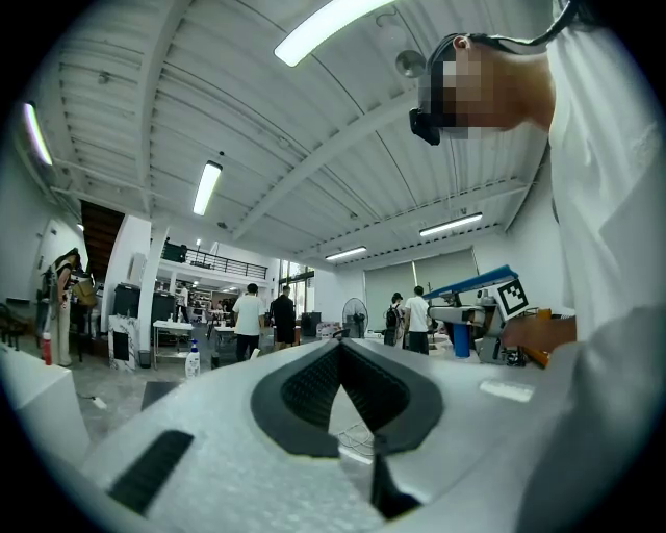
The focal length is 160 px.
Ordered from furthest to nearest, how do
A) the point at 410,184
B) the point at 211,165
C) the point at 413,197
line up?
the point at 413,197 > the point at 410,184 > the point at 211,165

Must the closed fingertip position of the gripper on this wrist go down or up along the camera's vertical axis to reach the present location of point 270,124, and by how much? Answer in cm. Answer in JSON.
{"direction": "up", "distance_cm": 147.7}

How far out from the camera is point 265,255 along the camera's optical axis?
4.024 m

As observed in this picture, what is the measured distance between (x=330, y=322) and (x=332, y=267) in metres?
1.826

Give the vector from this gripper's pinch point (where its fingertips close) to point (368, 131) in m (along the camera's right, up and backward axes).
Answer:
(0.295, 1.300, -1.086)

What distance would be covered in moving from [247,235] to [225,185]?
5.722 ft

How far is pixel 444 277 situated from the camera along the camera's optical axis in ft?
13.041

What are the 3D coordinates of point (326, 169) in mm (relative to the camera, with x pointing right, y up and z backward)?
(-131, 1241, -1851)

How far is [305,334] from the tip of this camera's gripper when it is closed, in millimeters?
5549

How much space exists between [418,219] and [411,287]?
2529mm

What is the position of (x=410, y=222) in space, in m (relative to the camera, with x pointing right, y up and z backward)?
(1.386, 0.798, -2.733)

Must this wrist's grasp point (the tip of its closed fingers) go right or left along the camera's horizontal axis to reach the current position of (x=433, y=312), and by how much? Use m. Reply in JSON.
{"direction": "right", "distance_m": 0.199}

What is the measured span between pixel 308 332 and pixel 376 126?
5.473 m

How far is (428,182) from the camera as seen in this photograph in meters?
2.012

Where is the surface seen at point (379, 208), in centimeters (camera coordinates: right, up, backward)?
(77.4, 101.5, -269.8)

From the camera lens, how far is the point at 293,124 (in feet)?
4.076

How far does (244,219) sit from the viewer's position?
9.290ft

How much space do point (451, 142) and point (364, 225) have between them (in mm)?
2168

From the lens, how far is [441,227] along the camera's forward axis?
2548 millimetres

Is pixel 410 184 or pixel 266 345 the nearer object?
pixel 410 184

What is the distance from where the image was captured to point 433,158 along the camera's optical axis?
1599 mm

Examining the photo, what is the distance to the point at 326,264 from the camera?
4947mm

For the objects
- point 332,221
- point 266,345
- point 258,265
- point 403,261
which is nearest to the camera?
point 332,221

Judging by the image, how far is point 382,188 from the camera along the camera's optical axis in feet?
7.239

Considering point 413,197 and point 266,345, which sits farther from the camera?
point 266,345

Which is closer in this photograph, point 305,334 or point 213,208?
point 213,208

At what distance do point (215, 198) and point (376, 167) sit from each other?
8.470 feet
